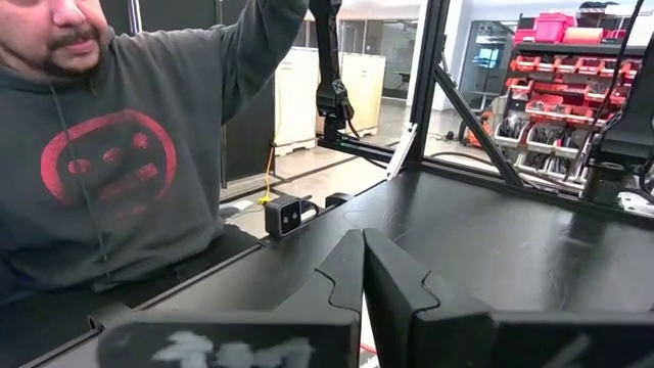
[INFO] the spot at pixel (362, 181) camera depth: 298.2 centimeters.
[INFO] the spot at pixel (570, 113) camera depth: 215.6 centimeters.
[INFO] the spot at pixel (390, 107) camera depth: 502.1 centimeters.
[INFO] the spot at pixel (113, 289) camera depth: 63.0 centimeters.
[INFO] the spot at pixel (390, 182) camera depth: 69.0 centimeters.
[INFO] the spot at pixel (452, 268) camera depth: 41.2 centimeters.
